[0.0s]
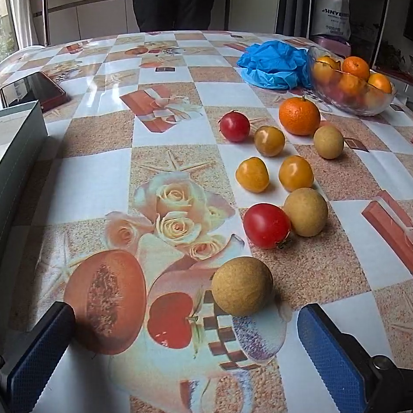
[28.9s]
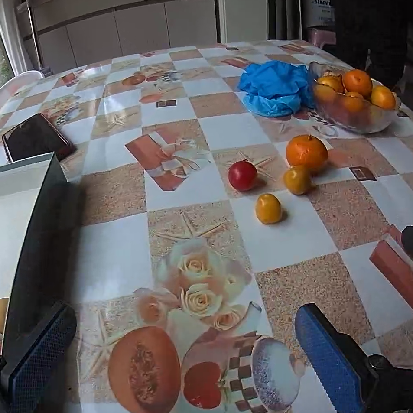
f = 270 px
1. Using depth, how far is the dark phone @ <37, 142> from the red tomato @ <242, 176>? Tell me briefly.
That's roughly 10.0 inches.
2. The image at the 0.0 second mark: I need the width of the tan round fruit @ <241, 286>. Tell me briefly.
I'd estimate 1.0 inches.
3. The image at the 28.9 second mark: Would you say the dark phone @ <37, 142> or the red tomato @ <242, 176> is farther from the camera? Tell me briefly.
The dark phone, it's more distant.
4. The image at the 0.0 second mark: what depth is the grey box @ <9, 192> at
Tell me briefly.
Somewhere near 5.7 inches.
